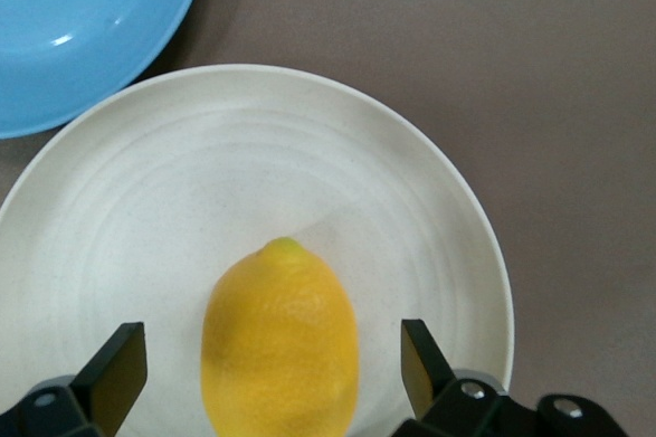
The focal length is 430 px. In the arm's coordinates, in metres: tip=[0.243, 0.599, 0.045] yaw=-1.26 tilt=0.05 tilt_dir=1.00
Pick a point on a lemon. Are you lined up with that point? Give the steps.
Lemon: pixel (278, 338)
Going straight down, the gripper lands at: (273, 327)
Error right in the image ≈ 0.002 m
Error up in the image ≈ -0.003 m
Image right, in the arm's axes = (cos(yaw), sin(yaw)) = (cos(-1.26), sin(-1.26)) = (0.306, -0.952)
Image up, in the arm's axes = (-sin(yaw), cos(yaw)) = (0.952, 0.306)
Move = error right × image right + error up × image up = 0.002 × (0.306, -0.952) + (-0.003) × (0.952, 0.306) = (-0.002, -0.003) m
Goal = tip + move = (0.243, 0.599) + (-0.002, -0.003) = (0.241, 0.596) m
Distance to move = √((-0.002)² + (-0.003)²) = 0.004 m
Lined up (within 0.02 m)? 0.004 < 0.02, so yes
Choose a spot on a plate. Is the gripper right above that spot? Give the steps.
Plate: pixel (221, 169)
Going straight down, the gripper lands at: (273, 327)
Error right in the image ≈ -0.026 m
Error up in the image ≈ 0.058 m
Image right, in the arm's axes = (cos(yaw), sin(yaw)) = (cos(-1.26), sin(-1.26)) = (0.306, -0.952)
Image up, in the arm's axes = (-sin(yaw), cos(yaw)) = (0.952, 0.306)
Move = error right × image right + error up × image up = -0.026 × (0.306, -0.952) + 0.058 × (0.952, 0.306) = (0.047, 0.042) m
Goal = tip + move = (0.243, 0.599) + (0.047, 0.042) = (0.290, 0.641) m
Distance to move = √(0.047² + 0.042²) = 0.063 m
Lined up (within 0.02 m)? 0.063 ≥ 0.02, so no
